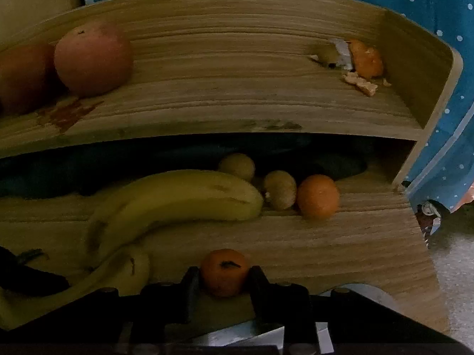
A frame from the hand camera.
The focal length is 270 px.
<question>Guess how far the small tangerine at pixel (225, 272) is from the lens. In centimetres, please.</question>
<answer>13.6 centimetres</answer>
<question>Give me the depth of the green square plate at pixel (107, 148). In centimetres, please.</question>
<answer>not in this picture</answer>
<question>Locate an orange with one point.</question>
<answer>(318, 196)</answer>
